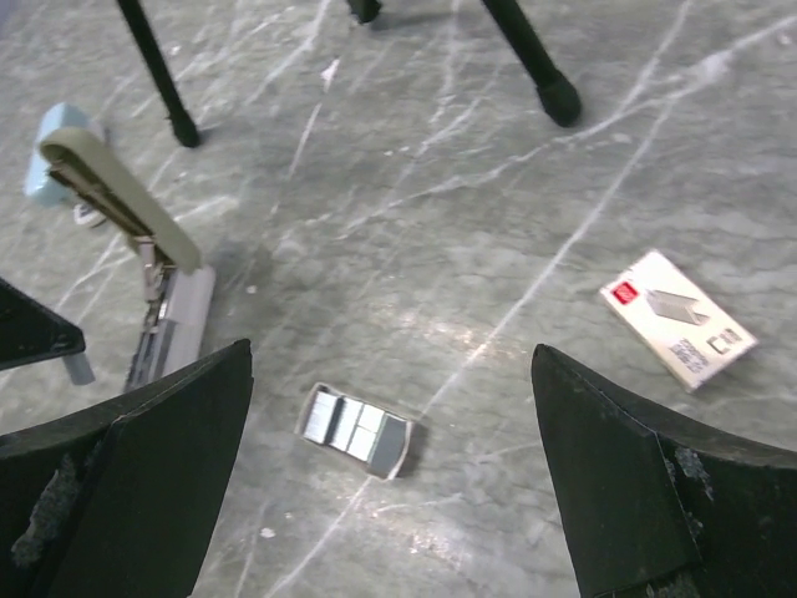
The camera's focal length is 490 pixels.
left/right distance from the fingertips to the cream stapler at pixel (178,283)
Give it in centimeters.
13.6 cm left.
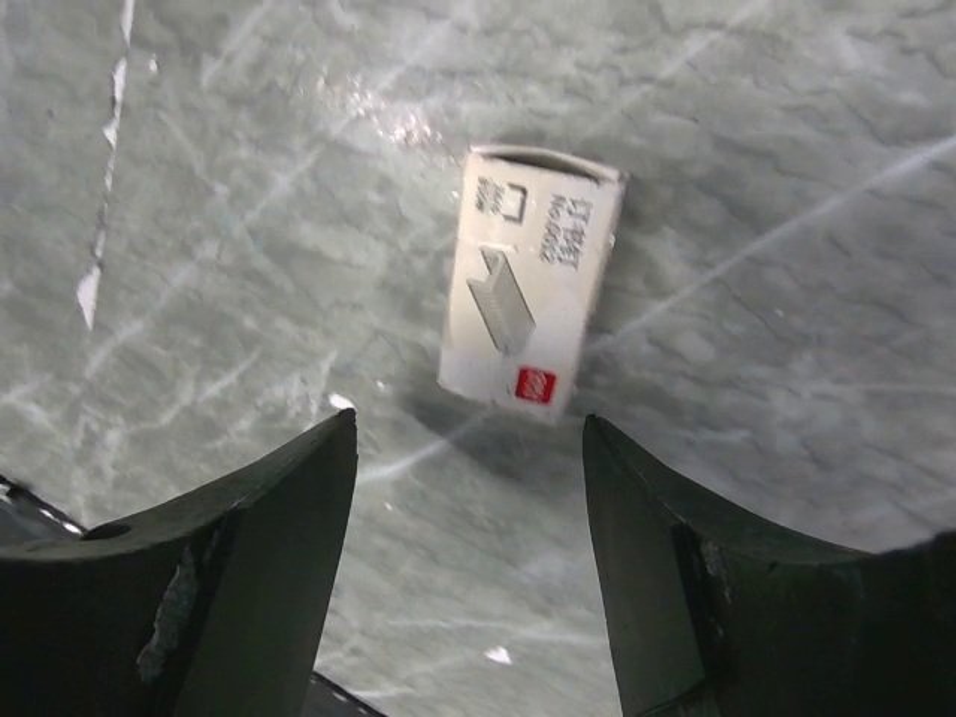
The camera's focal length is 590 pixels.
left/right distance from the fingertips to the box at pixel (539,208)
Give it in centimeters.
1.5 cm right.
